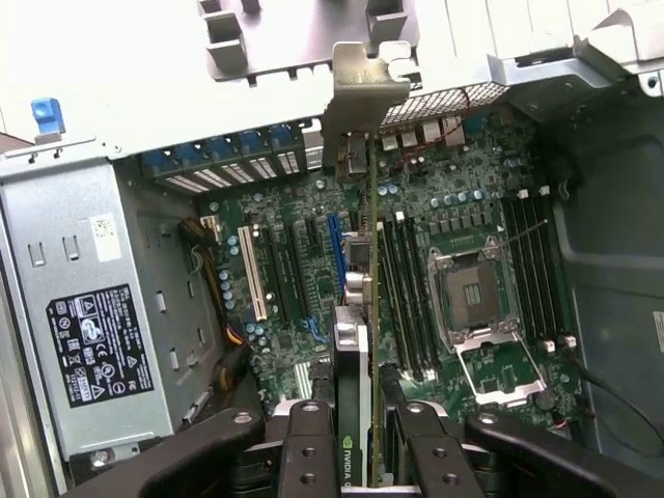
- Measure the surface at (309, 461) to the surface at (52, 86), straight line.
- 45.1 cm
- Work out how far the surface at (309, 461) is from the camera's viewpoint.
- 8.5 cm
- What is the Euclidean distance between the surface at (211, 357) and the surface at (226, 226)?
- 11.8 cm
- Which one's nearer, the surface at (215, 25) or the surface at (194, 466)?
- the surface at (194, 466)
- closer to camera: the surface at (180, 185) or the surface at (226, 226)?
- the surface at (180, 185)
